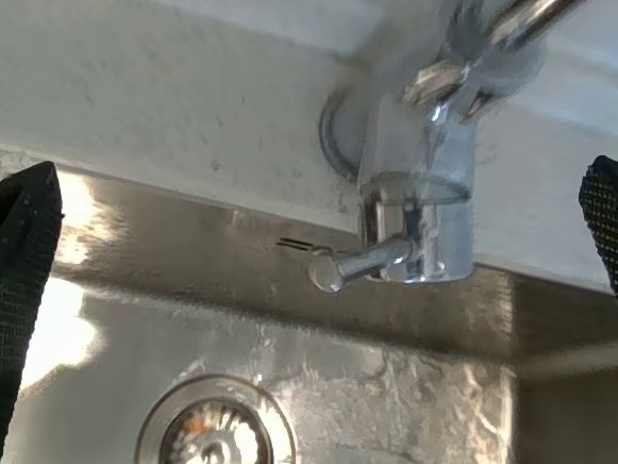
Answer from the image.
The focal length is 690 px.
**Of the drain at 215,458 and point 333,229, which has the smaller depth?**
Point 333,229.

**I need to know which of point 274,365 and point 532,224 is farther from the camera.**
Point 274,365.

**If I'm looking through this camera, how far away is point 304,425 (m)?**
0.571 metres.

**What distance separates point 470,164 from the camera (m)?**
0.315 metres.

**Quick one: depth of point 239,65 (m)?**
0.375 metres.

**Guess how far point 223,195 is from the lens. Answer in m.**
0.359 metres.

